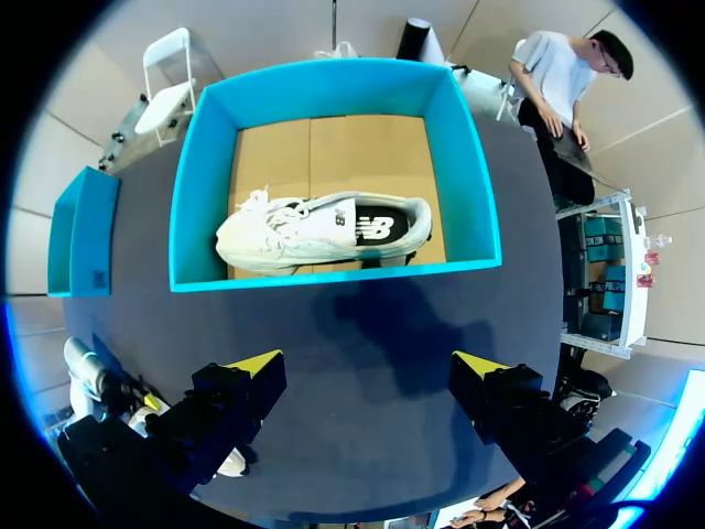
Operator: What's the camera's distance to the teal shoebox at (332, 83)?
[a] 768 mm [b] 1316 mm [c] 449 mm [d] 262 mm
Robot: d
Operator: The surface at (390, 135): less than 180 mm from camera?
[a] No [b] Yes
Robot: a
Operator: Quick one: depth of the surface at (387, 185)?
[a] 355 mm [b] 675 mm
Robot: a
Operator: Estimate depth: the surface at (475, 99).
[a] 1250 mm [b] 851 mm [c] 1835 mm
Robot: a
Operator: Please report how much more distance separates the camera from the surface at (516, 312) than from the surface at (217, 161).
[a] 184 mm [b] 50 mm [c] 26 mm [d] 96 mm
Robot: d
